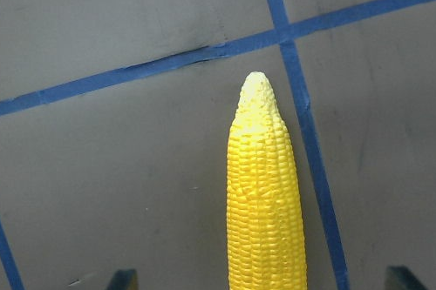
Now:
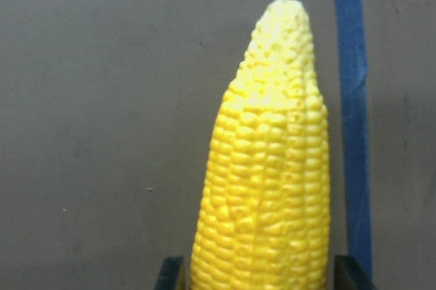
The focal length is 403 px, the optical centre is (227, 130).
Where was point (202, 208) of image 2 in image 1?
[228, 192]
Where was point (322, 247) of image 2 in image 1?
[295, 202]
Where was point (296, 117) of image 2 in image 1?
[269, 135]
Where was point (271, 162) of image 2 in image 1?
[259, 161]
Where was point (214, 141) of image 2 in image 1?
[229, 154]
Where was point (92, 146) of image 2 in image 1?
[158, 168]
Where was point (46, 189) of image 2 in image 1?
[135, 197]
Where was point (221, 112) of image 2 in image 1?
[230, 138]
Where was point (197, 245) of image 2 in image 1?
[228, 212]
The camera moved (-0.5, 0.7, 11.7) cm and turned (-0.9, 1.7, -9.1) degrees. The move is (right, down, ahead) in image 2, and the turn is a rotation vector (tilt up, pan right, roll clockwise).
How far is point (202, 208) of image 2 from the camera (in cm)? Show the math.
In image 1: (228, 192)
Lens distortion: small
Corrected for the turn = (228, 192) rotated by (0.9, -1.7, 9.1) degrees = (207, 184)
Parallax in y = 184 - 208 = -24 px
Pixels from centre = 184 - 130 = 54 px
Depth = (focal length × move down - pixels from centre × move ahead) / parallax = (403 × 0.7 - 54 × 11.7) / (-24) = (282.1 - 631.8) / (-24) = -349.7 / (-24) = 14.6 cm
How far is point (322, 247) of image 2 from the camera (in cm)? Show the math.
In image 1: (295, 202)
Lens distortion: small
Corrected for the turn = (295, 202) rotated by (0.9, -1.7, 9.1) degrees = (271, 204)
Parallax in x = 271 - 322 = -51 px
Pixels from centre = 271 - 227 = 44 px
Depth = (focal length × move right - pixels from centre × move ahead) / parallax = (403 × (-0.5) - 44 × 11.7) / (-51) = (-201.5 - 514.8) / (-51) = -716.3 / (-51) = 14.0 cm
